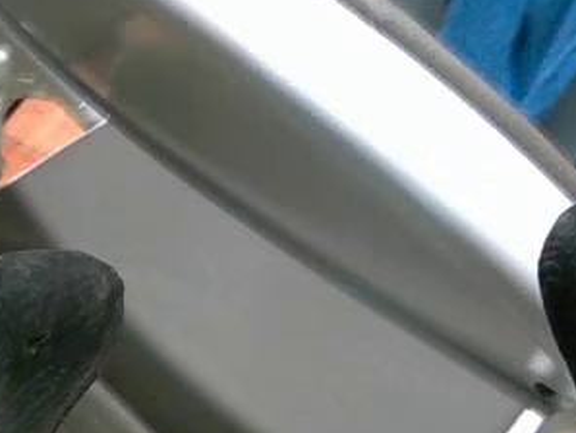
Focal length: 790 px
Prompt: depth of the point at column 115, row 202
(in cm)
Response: That's 51.6 cm.

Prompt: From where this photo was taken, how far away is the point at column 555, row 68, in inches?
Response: It's 18.4 in away.

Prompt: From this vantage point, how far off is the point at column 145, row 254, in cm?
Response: Close to 49.0 cm.

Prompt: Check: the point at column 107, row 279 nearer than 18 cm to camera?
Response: Yes

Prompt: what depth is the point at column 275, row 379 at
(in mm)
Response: About 444 mm.

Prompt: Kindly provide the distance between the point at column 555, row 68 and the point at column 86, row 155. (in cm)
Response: Approximately 31.2 cm.

